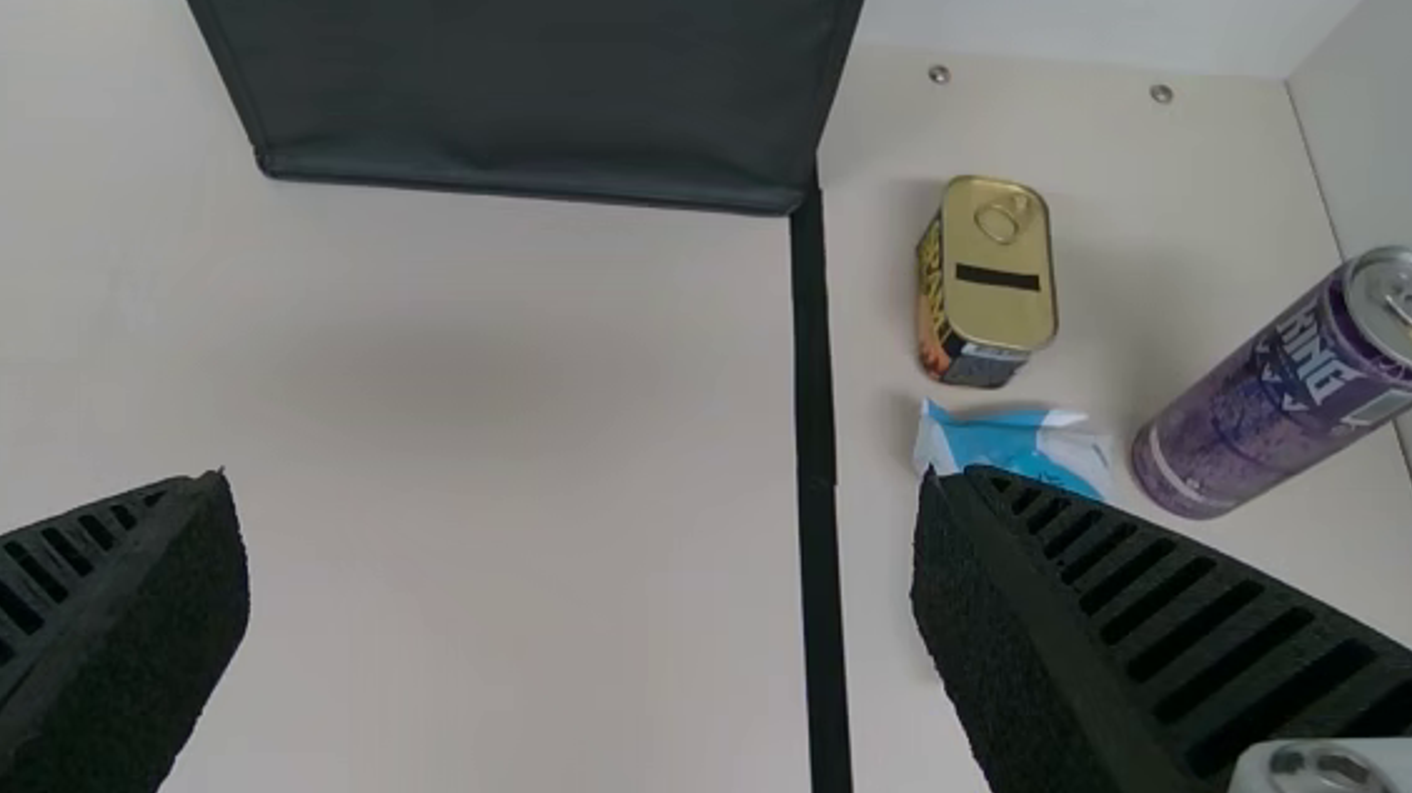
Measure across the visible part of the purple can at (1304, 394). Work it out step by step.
Real span ≈ 5.7 cm
Opposite edges: (1264, 325), (1337, 451)
Span in pixels = √((1337 - 1264)² + (451 - 325)²) = 146 px
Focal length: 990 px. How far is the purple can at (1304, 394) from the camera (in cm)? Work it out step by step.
Depth = focal length · real span / span in pixels = 990 · 5.7 / 146 = 38.7 cm
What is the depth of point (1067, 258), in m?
0.540
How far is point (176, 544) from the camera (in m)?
0.097
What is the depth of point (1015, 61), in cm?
60.2
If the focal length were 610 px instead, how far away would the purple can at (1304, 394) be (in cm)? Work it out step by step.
Depth = focal length · real span / span in pixels = 610 · 5.7 / 146 = 23.8 cm
